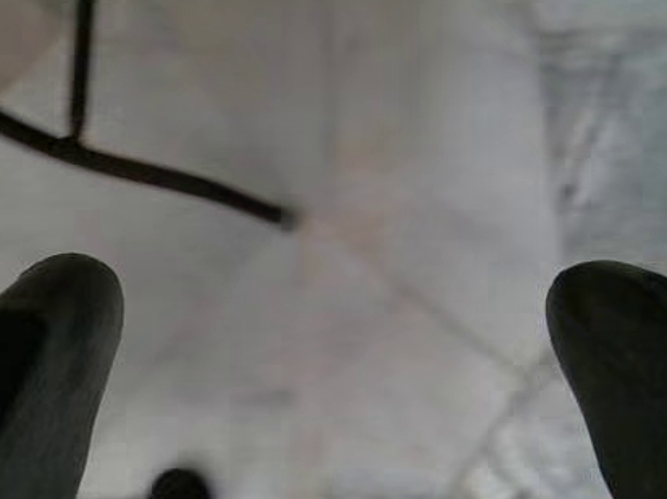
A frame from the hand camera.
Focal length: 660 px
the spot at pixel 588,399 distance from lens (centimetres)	9.4
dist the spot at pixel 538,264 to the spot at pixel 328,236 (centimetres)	24.7
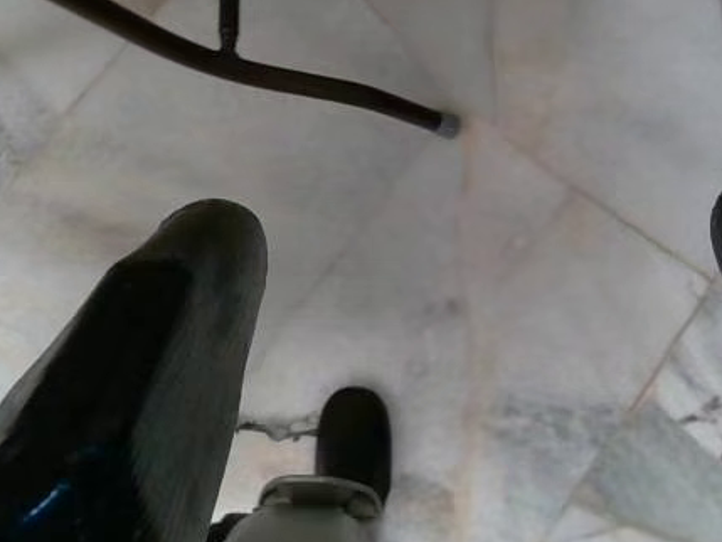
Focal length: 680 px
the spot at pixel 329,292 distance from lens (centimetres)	69.0
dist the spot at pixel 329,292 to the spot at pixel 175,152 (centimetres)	22.1
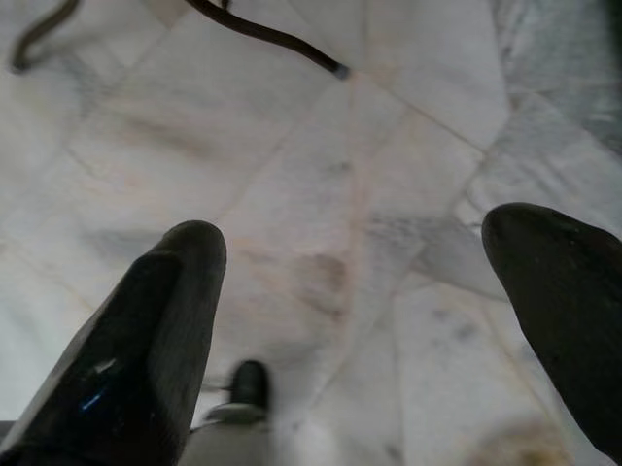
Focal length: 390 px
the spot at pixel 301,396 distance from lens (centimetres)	63.2
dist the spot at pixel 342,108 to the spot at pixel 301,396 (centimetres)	52.1
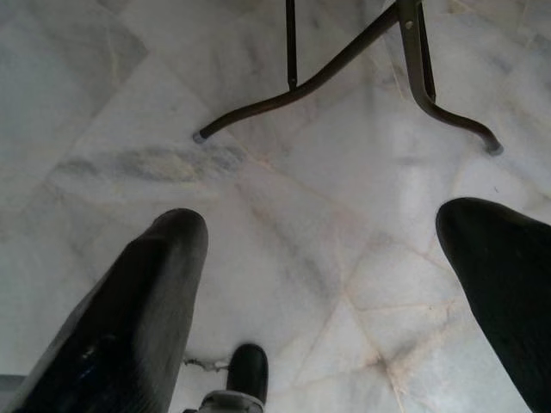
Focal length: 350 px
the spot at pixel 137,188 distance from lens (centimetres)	71.5
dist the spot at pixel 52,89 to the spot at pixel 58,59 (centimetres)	8.8
